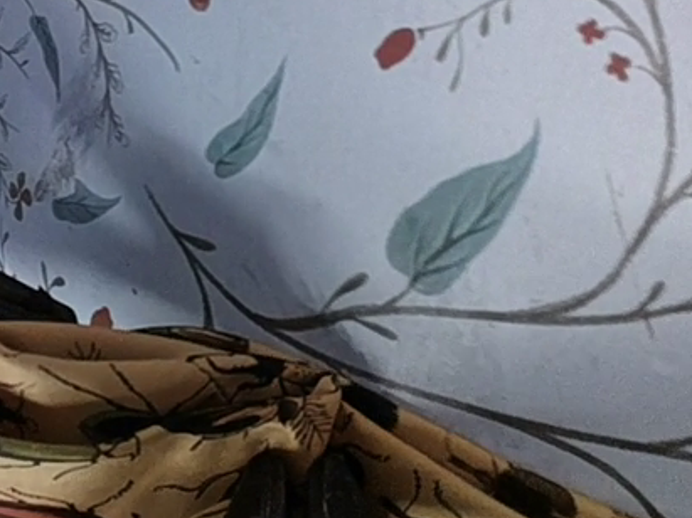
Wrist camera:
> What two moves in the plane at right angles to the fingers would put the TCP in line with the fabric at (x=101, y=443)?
Left 2.8 cm, up 2.2 cm.
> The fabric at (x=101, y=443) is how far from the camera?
~7.4 cm.
